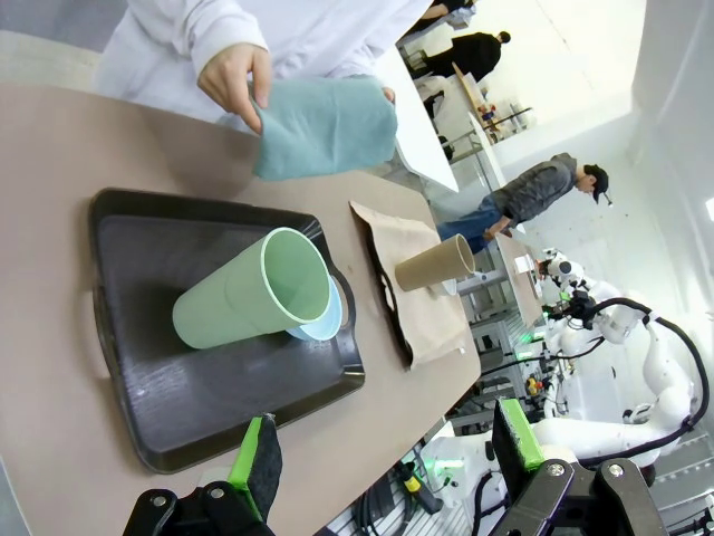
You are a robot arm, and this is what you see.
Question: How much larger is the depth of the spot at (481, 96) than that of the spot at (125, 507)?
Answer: 3.737m.

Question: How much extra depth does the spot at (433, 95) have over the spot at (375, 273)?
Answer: 2.788m.

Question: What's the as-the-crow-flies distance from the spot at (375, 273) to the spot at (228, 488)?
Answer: 0.736m.

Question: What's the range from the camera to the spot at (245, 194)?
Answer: 0.572m.

